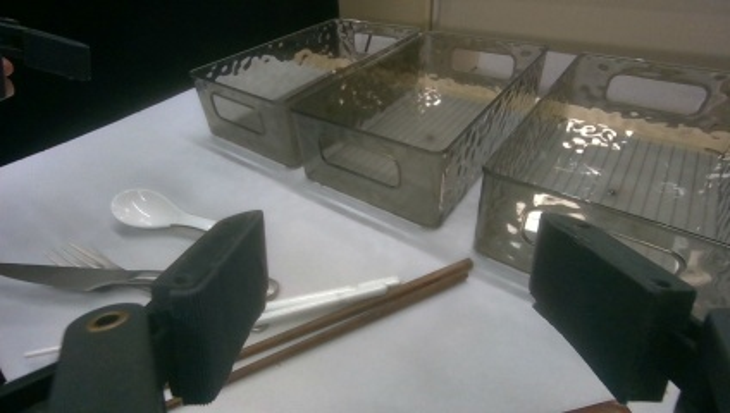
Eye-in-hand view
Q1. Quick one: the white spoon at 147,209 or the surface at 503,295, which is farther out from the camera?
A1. white spoon at 147,209

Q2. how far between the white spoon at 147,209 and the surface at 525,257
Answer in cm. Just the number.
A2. 32.1

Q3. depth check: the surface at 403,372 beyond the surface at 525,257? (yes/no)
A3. no

